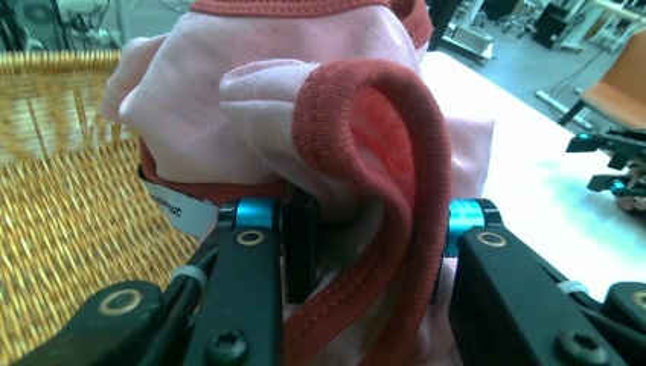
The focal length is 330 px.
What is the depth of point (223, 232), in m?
0.087
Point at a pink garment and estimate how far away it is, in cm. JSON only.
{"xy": [265, 101], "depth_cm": 7.7}
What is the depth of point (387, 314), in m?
0.087
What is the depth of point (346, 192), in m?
0.089
